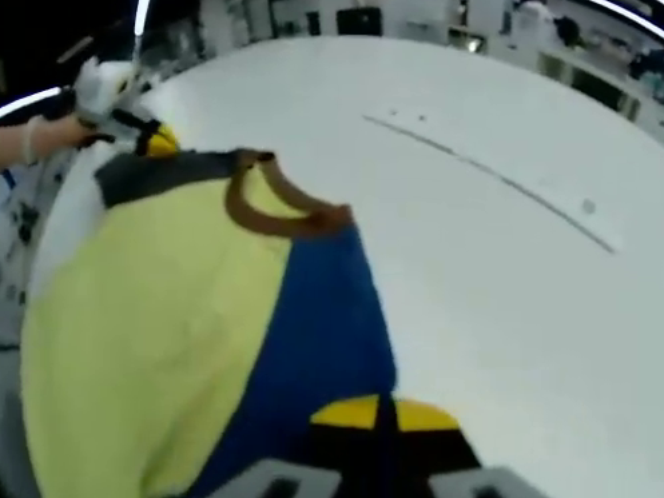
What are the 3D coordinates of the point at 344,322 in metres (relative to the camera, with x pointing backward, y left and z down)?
(-0.139, -0.006, 0.037)

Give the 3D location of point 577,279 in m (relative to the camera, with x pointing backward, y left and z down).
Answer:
(-0.132, -0.160, 0.018)

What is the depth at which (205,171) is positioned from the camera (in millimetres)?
268

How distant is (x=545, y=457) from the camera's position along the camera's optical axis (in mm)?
75

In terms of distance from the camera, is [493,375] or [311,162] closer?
[493,375]

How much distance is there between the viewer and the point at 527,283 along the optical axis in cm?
13.9

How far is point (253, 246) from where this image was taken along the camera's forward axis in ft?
0.602

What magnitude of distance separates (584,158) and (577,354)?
26.4 cm

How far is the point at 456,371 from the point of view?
0.384ft

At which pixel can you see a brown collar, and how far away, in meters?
(273, 203), 0.209 meters

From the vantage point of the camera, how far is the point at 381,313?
14.0 centimetres

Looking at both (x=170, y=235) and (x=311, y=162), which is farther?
(x=311, y=162)

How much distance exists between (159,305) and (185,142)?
298mm

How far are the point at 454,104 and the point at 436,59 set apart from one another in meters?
0.342

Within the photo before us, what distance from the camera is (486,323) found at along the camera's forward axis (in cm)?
12.9

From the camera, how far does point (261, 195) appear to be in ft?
0.716

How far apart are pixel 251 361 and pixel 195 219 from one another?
13.9 centimetres
